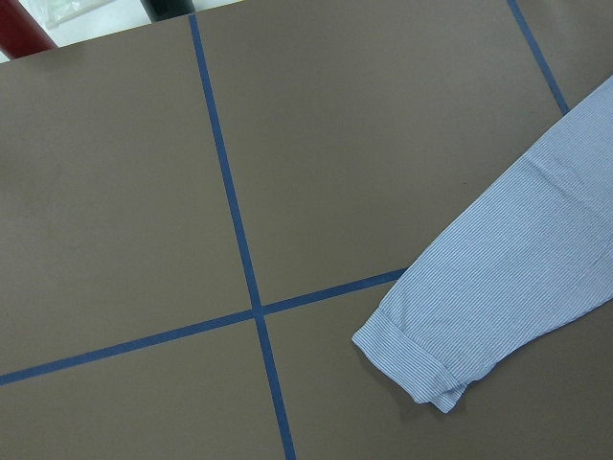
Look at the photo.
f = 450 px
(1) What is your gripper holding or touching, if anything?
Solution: No gripper can be clearly made out in view, and nothing is seen being held.
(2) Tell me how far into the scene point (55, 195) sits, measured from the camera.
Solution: 52.1 centimetres
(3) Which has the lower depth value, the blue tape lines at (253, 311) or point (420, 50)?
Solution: the blue tape lines at (253, 311)
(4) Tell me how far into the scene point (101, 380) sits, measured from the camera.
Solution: 46.0 centimetres
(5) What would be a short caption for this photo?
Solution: Light blue fabric on a lined brown surface
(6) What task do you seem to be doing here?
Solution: It may be handling or folding a piece of clothing, but the photo alone doesn't make that certain.
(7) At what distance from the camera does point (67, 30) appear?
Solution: 71.4 centimetres
